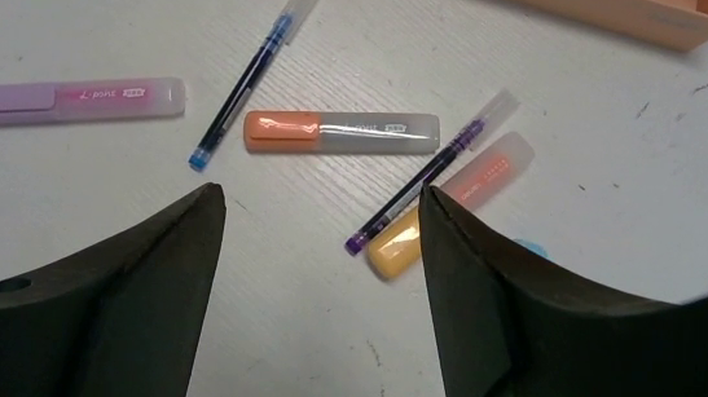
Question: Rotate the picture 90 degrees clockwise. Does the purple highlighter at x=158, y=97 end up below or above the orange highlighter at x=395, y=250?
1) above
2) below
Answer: 1

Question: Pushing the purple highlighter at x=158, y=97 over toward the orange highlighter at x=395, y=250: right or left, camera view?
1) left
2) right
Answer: 2

